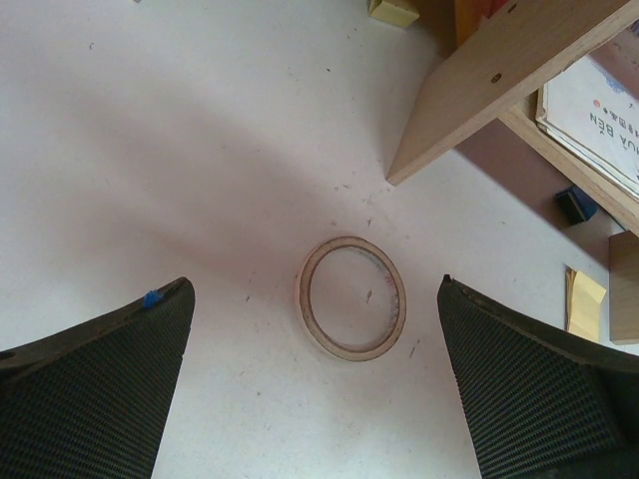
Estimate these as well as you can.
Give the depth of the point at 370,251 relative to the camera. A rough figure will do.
0.31 metres
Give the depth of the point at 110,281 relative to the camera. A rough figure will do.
0.23 metres
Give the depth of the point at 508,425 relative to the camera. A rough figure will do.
0.09 metres
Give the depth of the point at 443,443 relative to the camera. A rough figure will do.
0.29 metres
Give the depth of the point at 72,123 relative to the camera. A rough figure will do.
0.24 metres
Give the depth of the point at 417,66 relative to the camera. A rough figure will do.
0.43 metres
